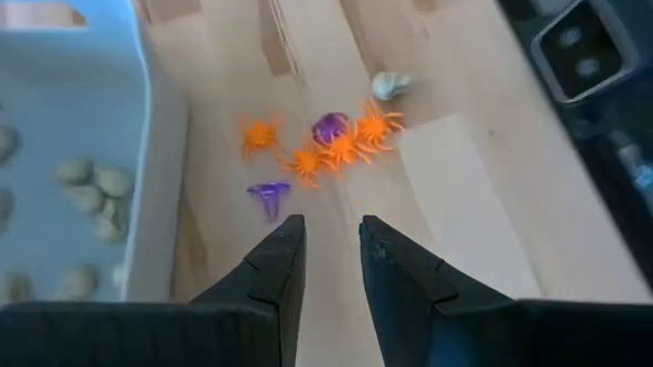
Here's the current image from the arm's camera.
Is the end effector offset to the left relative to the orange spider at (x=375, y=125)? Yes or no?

yes

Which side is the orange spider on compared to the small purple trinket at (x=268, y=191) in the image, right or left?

right

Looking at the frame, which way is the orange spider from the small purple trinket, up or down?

up

